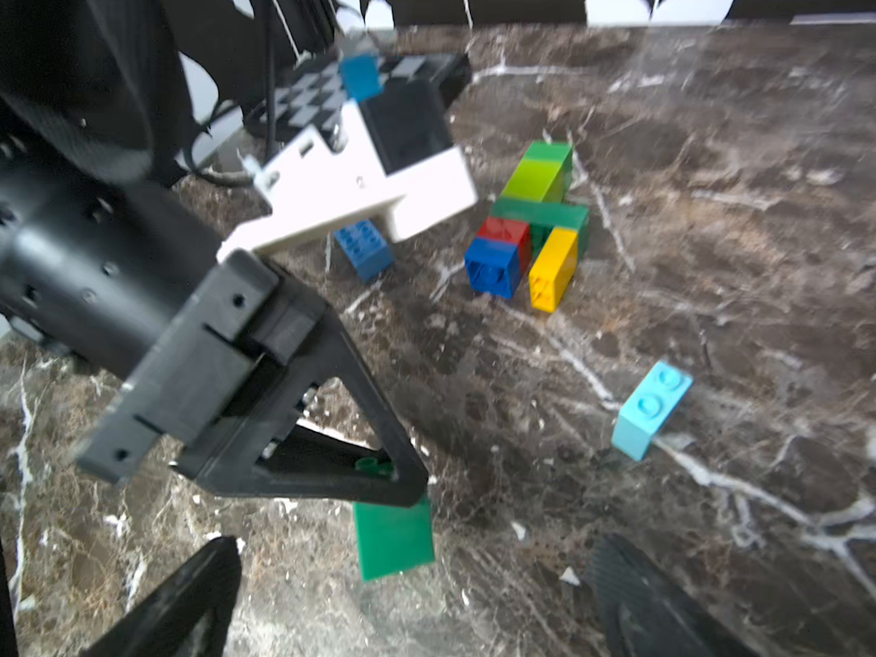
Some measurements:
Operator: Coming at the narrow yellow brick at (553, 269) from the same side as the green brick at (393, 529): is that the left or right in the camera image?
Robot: left
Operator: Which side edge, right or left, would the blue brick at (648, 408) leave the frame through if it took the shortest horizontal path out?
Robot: right
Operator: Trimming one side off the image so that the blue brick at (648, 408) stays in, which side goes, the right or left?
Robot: left
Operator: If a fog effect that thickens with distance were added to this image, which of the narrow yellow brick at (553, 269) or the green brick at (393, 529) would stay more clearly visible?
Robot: the green brick
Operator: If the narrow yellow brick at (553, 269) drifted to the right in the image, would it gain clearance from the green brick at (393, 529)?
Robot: yes
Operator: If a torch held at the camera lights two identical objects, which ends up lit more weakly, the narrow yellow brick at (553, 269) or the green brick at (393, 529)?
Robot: the narrow yellow brick
